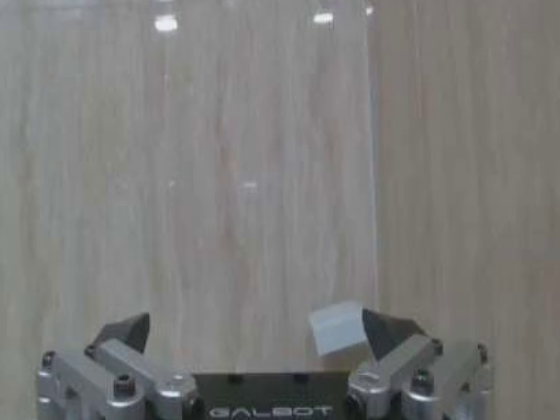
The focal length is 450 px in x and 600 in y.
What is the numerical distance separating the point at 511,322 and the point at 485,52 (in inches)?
8.85

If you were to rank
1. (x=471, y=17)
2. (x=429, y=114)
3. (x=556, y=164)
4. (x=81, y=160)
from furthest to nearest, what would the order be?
1. (x=81, y=160)
2. (x=429, y=114)
3. (x=471, y=17)
4. (x=556, y=164)

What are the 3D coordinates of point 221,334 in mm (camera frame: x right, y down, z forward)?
(-119, 184, 883)

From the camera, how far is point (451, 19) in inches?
23.55

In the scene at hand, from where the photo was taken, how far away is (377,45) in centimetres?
87.8

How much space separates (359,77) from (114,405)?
857 mm

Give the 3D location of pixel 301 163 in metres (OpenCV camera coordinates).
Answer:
(0.042, -0.072, 0.901)

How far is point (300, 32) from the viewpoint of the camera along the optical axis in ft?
2.991

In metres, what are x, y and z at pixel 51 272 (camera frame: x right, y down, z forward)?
(-0.459, 0.094, 0.856)

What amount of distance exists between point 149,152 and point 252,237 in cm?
24.3

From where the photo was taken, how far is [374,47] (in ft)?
2.938

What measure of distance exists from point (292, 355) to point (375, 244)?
235 millimetres

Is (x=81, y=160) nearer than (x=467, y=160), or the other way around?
(x=467, y=160)

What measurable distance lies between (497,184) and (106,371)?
1.538 ft

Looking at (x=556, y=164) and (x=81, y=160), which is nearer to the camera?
(x=556, y=164)

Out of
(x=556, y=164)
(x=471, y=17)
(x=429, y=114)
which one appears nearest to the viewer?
(x=556, y=164)

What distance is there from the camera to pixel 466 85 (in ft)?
1.850

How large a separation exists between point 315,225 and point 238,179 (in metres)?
0.168

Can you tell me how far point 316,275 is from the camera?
2.955 feet

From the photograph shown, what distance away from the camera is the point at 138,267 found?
2.855ft

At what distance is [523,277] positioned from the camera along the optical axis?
46.6 cm

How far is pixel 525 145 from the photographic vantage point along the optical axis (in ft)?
1.499

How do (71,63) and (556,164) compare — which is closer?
(556,164)
